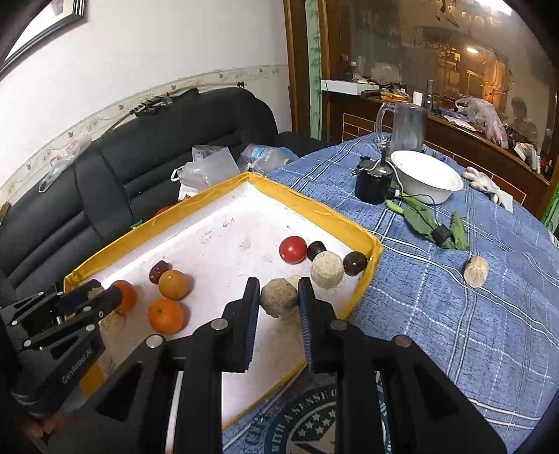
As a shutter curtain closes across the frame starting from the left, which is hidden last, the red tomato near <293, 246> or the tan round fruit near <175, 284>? the red tomato
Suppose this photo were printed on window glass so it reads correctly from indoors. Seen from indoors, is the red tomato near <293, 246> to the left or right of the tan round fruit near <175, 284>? right
